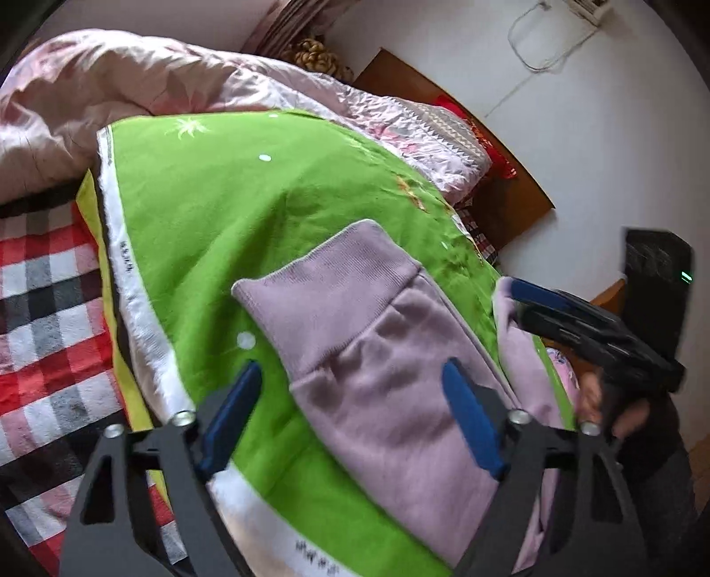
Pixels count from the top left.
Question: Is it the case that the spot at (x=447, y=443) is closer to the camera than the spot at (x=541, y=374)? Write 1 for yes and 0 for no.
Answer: 1

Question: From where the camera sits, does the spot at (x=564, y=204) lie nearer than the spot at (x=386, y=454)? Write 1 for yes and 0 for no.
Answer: 0

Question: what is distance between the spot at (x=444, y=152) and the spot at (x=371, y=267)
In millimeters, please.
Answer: 1101 mm.

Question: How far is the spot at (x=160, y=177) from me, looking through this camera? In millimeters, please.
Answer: 145 mm.

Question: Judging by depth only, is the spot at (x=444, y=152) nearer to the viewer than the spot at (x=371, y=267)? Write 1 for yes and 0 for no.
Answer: 0

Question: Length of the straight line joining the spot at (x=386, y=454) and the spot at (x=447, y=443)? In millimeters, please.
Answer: 46 mm.

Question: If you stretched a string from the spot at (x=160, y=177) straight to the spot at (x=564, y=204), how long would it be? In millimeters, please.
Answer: 1756 mm.

